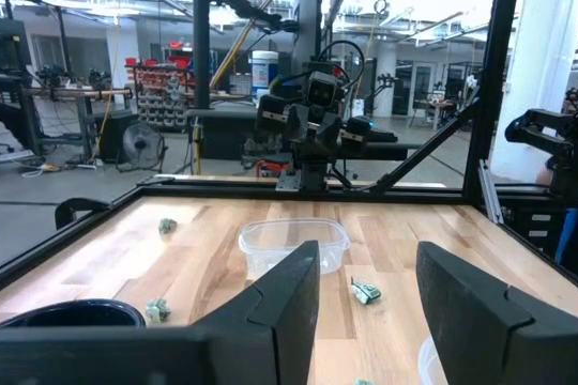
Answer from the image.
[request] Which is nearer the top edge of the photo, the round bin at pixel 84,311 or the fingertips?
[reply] the fingertips
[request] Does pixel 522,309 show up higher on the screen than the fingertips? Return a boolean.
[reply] false
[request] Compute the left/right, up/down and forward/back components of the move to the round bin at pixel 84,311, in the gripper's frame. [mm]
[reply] 209 mm to the left, then 121 mm down, then 124 mm forward
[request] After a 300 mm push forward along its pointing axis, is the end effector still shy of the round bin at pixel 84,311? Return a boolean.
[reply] false
